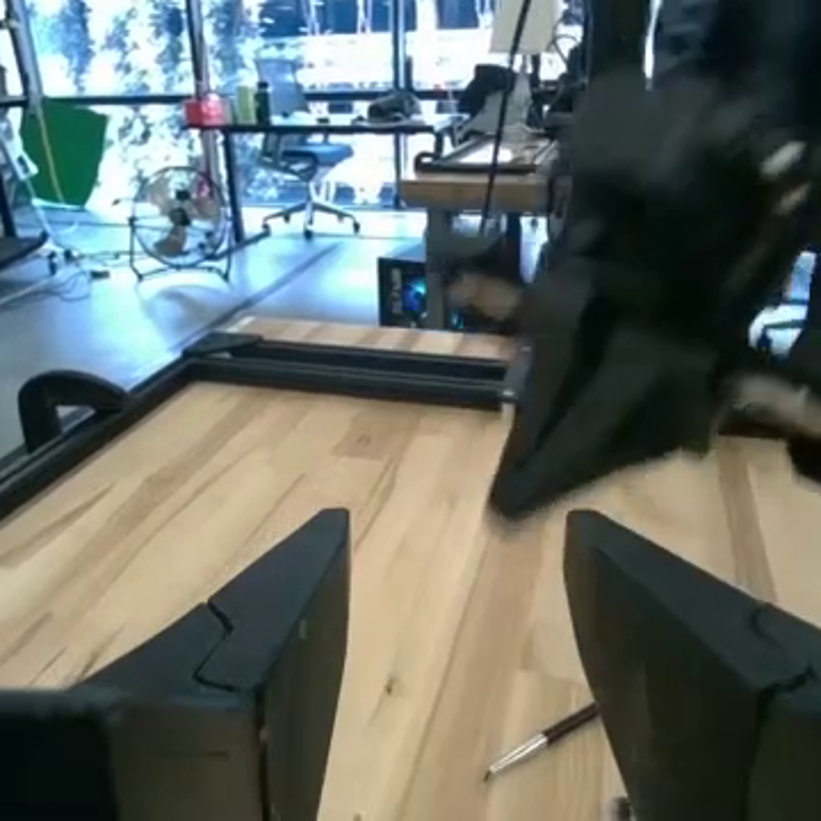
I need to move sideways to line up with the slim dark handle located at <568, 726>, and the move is 7 centimetres right.
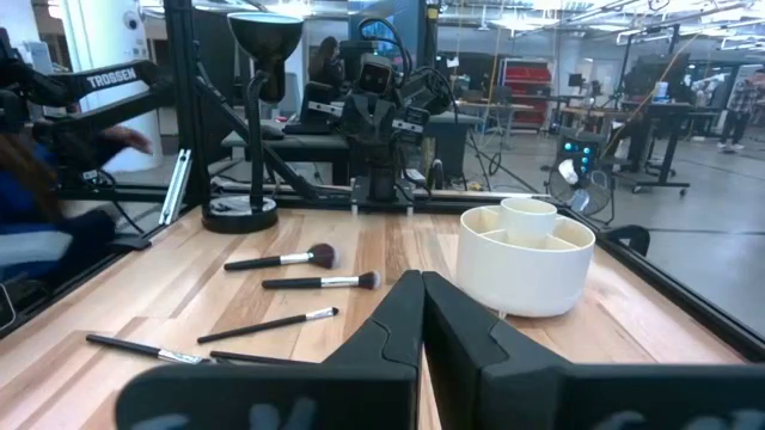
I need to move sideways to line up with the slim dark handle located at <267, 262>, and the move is 17 centimetres left.
